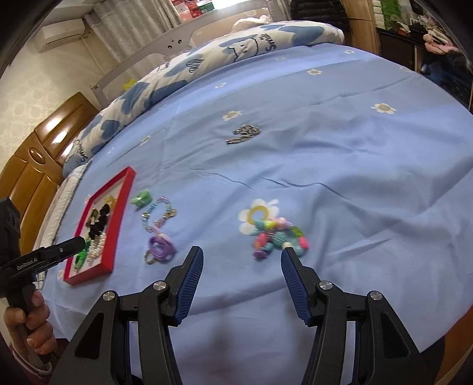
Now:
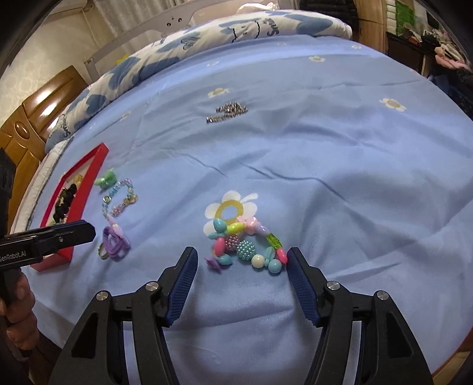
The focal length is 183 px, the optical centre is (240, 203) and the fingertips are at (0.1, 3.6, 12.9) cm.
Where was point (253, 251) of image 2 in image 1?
[284, 240]
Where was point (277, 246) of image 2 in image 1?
[299, 234]
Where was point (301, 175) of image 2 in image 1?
[309, 182]
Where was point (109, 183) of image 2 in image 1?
[146, 201]
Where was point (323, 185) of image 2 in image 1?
[325, 187]
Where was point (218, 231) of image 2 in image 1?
[260, 229]
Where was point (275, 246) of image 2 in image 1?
[297, 235]
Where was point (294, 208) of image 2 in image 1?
[305, 207]
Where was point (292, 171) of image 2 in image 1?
[302, 180]
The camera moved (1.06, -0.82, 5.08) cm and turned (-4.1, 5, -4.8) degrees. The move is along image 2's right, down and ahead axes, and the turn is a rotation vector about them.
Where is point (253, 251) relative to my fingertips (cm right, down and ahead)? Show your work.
In image 1: (284, 240)
Lens distortion: small
Without the rotation = (284, 240) rotated by (4.1, -5, 4.8) degrees = (264, 229)
Disparity in y = 229 − 251 = -22 px
Pixels from centre = 229 − 203 = 26 px
Depth = (focal length × move down − pixels from centre × move ahead) / disparity = (183 × (-0.82) − 26 × 5.08) / (-22) = (-150.06 − 132.08) / (-22) = -282.14 / (-22) = 12.8 cm
Right of the camera ≈ 1.0 cm
Down from the camera ≈ 3.5 cm
From the fingertips = (right, down, depth) − fingertips = (1.0, 3.5, 12.8) − (0.1, 3.6, 12.9) = (0.9, -0.1, -0.1) cm
Between the fingers? yes
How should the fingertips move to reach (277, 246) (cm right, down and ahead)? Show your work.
In image 1: (299, 234)
Lens distortion: small
Without the rotation = (299, 234) rotated by (4.1, -5, 4.8) degrees = (279, 224)
Disparity in y = 224 − 246 = -22 px
Pixels from centre = 224 − 203 = 21 px
Depth = (focal length × move down − pixels from centre × move ahead) / disparity = (183 × (-0.82) − 21 × 5.08) / (-22) = (-150.06 − 106.68) / (-22) = -256.74 / (-22) = 11.7 cm
Right of the camera = (x − centre x) × depth / focal length = (277 − 240) × 11.7 / 183 = 2.4 cm
Down from the camera = (y − centre y) × depth / focal length = (246 − 203) × 11.7 / 183 = 2.7 cm
From the fingertips = (right, down, depth) − fingertips = (2.4, 2.7, 11.7) − (0.1, 3.6, 12.9) = (2.3, -0.9, -1.2) cm
Between the fingers? maybe
